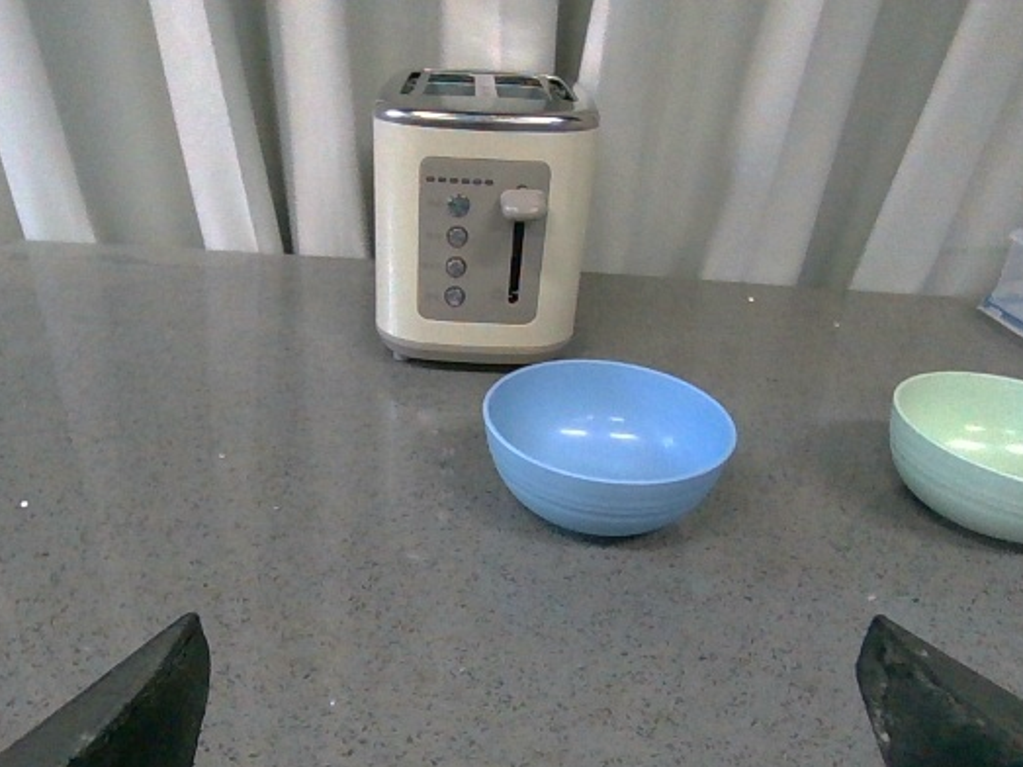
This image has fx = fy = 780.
### What depth would a depth sensor at the camera report for the blue bowl? Reply in plain English.
It's 0.476 m away.

### I'm curious how wide the blue bowl is. Reply in plain English.
Looks like 0.128 m.

### What distance is there between the cream toaster at pixel (482, 153) and the blue bowl at pixel (607, 447)? Reply in plain English.
Just about 0.202 m.

